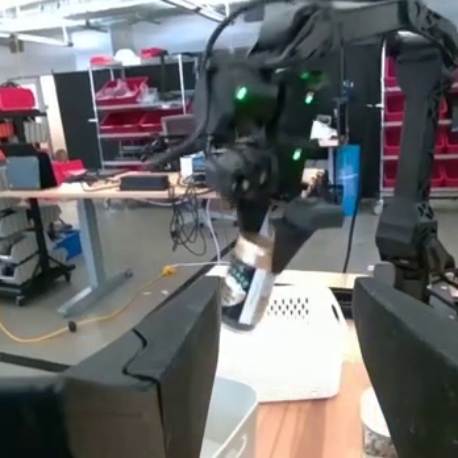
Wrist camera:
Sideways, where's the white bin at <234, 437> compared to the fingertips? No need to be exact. left 24 millimetres
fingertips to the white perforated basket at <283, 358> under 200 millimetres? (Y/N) N
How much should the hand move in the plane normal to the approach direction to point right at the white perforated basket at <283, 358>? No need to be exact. right 25 millimetres and down 246 millimetres
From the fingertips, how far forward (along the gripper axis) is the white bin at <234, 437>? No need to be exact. 167 millimetres
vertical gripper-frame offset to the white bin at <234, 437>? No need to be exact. down 223 millimetres
